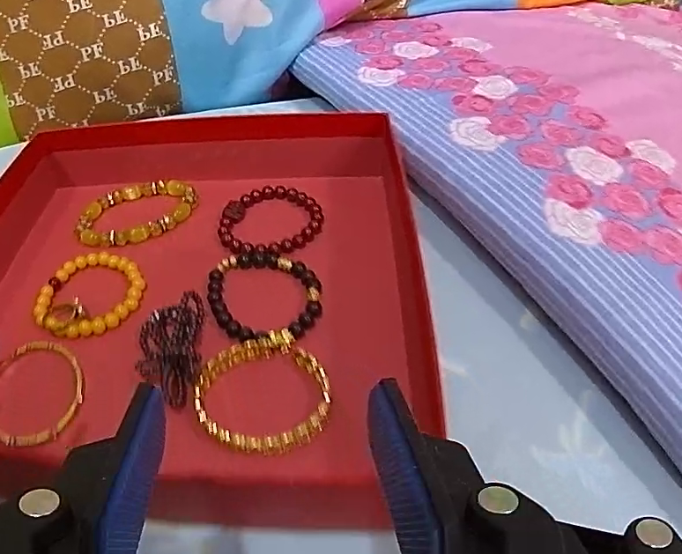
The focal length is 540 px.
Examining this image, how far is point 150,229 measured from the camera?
314 mm

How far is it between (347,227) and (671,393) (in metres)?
0.201

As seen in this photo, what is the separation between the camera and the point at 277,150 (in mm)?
343

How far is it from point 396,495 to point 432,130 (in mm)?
273

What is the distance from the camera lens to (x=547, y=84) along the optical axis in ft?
1.250

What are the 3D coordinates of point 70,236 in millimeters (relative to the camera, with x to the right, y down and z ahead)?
(-170, -25, 315)

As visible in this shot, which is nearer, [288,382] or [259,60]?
[288,382]

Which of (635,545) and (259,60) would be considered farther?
(259,60)

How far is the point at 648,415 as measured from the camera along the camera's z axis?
20.4 cm

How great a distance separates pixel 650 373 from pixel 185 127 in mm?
298

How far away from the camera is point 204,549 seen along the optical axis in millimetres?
183

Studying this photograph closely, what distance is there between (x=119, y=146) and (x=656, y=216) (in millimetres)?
339

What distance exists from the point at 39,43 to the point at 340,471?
0.363 m

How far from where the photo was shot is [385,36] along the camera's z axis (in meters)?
0.455

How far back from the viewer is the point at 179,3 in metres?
0.364

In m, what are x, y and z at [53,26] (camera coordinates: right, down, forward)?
(-0.209, -0.188, 0.334)

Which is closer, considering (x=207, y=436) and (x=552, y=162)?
(x=207, y=436)

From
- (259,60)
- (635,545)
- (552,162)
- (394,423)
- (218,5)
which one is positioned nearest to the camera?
(635,545)

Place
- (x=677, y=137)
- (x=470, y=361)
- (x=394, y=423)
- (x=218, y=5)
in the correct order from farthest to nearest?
(x=218, y=5) > (x=677, y=137) > (x=470, y=361) > (x=394, y=423)

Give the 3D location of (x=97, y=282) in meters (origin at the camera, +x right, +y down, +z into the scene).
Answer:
(-0.137, 0.003, 0.287)

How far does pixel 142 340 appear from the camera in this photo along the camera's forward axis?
254 millimetres

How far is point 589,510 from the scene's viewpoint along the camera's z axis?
0.192m

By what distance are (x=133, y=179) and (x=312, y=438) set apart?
0.229 metres
